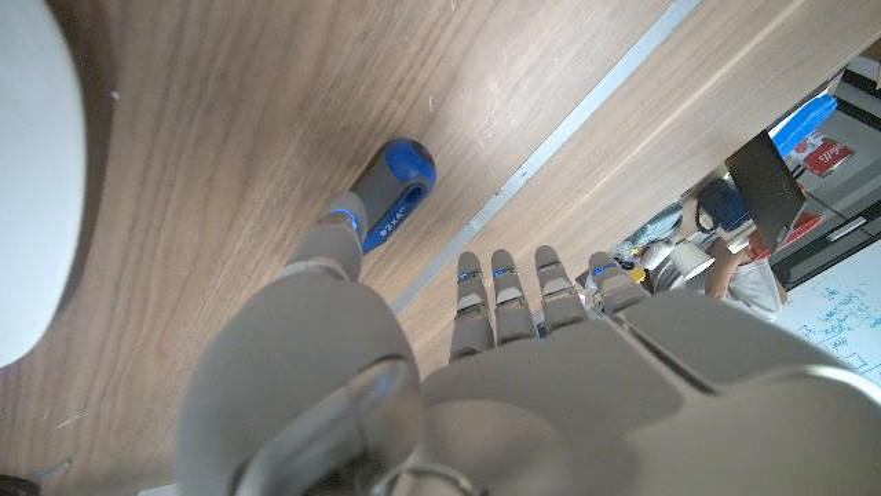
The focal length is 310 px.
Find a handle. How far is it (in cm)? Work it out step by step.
Location: (388, 201)
Edge pixels: (364, 171), (409, 213)
Apparent size = √((409 − 364)² + (213 − 171)²) = 62 px
Real size ≈ 3.3 cm
Distance = focal length × real size / apparent size = 310 × 3.3 / 62 = 16.5 cm
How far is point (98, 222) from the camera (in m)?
0.146
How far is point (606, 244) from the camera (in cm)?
40.6
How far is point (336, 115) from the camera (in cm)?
15.4
